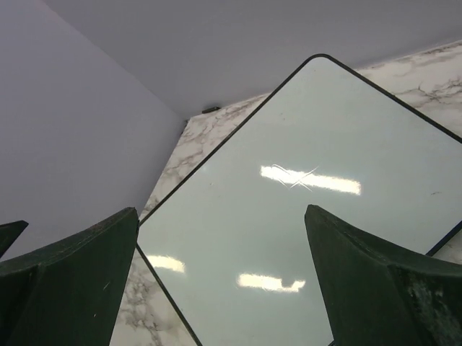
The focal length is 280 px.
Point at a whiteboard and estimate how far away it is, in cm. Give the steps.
Position in the image: (310, 144)
Opposite edges: (191, 327), (416, 111)
Size in the image = sqrt((416 - 191)^2 + (327 - 111)^2) = 312 px
True size: about 41.3 cm
Distance from the camera = focal length * true size / size in the image = 280 * 41.3 / 312 = 37.1 cm
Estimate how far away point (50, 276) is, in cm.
7.7
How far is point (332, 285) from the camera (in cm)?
11.2
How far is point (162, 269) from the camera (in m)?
0.415
